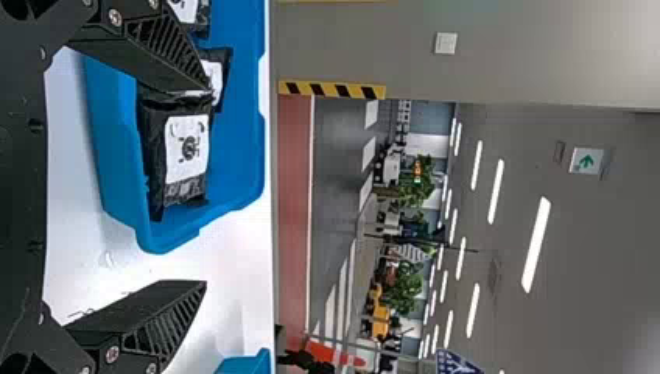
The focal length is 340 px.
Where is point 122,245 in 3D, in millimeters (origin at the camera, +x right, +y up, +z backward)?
(-224, -64, -360)

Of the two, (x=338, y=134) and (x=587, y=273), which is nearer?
(x=587, y=273)

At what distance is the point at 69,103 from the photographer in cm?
28.8

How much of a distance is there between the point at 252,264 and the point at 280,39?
2123 mm

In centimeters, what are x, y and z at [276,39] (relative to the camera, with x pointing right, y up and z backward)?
(-39.0, 105.4, -242.2)

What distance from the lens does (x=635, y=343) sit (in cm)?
236.8

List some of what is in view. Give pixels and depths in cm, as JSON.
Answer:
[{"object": "black packet", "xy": [182, 147], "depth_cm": 33.6}]

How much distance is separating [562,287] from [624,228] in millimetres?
1182

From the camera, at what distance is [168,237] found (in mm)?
328

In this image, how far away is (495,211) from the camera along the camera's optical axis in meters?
6.413

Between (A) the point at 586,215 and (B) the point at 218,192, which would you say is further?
(A) the point at 586,215

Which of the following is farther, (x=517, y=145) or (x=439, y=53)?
(x=517, y=145)

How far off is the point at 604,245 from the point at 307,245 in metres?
2.793

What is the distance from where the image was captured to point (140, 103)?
0.307m

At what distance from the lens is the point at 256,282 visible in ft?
2.317

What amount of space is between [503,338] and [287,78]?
5.103 m

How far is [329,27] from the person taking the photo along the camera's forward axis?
2306 millimetres

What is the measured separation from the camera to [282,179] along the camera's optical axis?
298.4 cm
